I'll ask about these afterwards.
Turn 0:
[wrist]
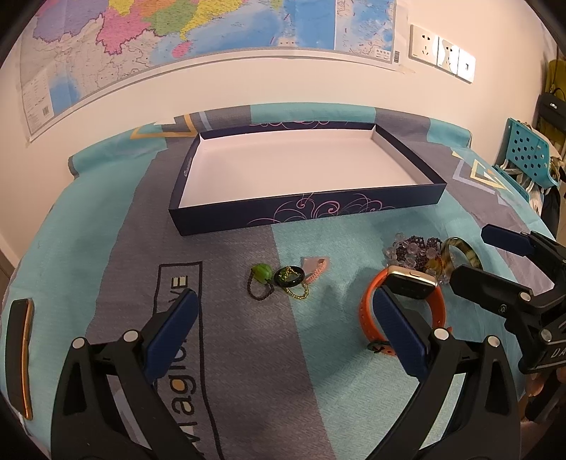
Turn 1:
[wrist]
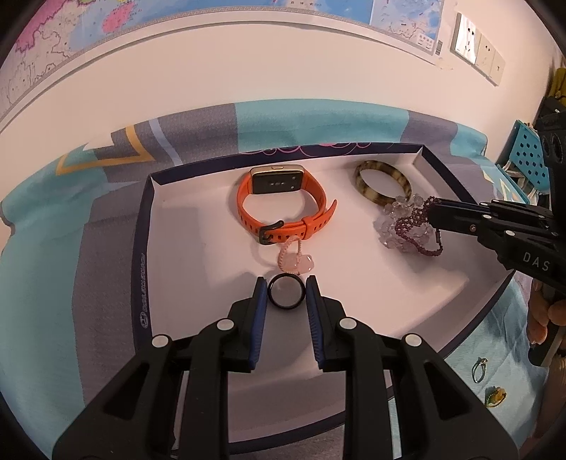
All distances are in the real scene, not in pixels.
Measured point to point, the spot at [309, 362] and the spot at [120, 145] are 10 inches apart.
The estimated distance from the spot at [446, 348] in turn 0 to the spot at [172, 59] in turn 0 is 19 inches.
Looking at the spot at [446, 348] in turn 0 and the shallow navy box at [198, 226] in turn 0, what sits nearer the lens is the spot at [446, 348] in turn 0.
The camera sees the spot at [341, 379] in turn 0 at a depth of 4 inches.
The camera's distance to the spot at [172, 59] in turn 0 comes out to 10 inches.
